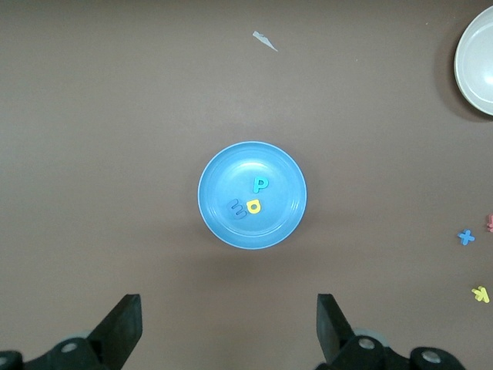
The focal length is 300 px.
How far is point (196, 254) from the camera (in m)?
0.576
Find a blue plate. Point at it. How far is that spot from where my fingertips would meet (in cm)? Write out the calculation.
Where the fingertips would meet: pixel (230, 301), depth ~ 16.4 cm
Blue plate: pixel (252, 186), depth ~ 55.8 cm
Forward = object depth - fingertip depth = 55.8 - 16.4 = 39.4 cm
Right of the fingertips ~ 1.7 cm
Down from the fingertips ~ -6.5 cm
Distance = sqrt(forward**2 + right**2 + down**2) = sqrt(39.4**2 + 1.7**2 + (-6.5)**2) = 40.0 cm
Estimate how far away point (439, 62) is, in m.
0.542
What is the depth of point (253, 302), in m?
0.585
